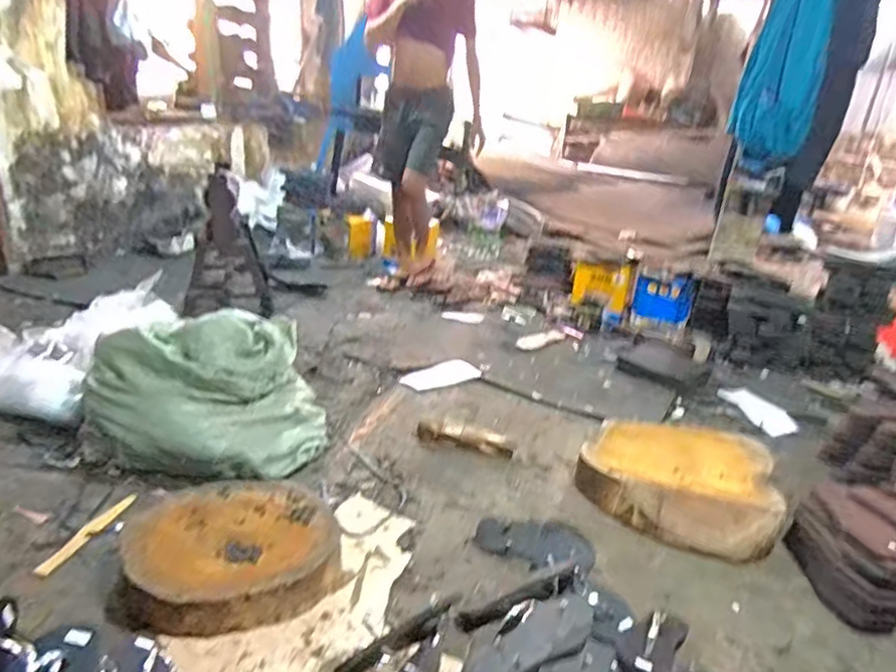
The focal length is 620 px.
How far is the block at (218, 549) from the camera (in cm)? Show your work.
Edge pixels: (118, 578), (340, 538)
True size ≈ 40.9 cm
Apparent size = √((340 - 118)² + (578 - 538)²) = 226 px
Distance = focal length × true size / apparent size = 620 × 40.9 / 226 = 112.2 cm
